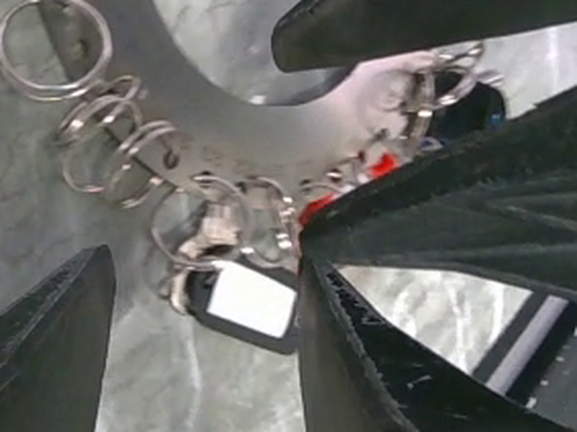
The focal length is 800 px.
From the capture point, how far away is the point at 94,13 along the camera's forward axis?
172mm

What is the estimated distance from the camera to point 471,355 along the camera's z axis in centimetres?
28.9

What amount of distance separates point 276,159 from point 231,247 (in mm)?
27

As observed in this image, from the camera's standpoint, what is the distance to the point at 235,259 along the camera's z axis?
20.8cm

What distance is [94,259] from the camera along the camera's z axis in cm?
13.9

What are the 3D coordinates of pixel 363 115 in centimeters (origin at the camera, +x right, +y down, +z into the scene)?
(2.2, -3.0, 23.6)

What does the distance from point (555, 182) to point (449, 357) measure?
0.166 m

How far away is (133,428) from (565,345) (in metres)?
0.207

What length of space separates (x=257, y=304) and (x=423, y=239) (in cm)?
7.9

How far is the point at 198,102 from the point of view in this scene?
0.195 metres

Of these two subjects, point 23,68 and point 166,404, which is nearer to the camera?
point 23,68

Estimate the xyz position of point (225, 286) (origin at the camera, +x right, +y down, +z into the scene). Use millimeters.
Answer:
(-16, 18, 205)

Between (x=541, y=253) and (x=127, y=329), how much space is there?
9.5 centimetres

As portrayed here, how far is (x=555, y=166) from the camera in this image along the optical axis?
0.119 m

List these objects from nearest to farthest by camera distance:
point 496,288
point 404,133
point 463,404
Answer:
1. point 463,404
2. point 404,133
3. point 496,288

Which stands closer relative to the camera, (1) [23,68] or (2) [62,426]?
(2) [62,426]

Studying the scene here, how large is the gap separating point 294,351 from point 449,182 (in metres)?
0.106

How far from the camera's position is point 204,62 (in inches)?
7.67

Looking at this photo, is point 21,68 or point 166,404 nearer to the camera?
point 21,68

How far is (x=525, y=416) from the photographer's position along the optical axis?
0.264 feet

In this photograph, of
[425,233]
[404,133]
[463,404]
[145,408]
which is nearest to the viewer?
[463,404]

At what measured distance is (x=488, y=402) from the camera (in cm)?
8.5

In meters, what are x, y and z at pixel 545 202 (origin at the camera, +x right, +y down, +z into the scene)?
(0.041, -0.002, 0.132)
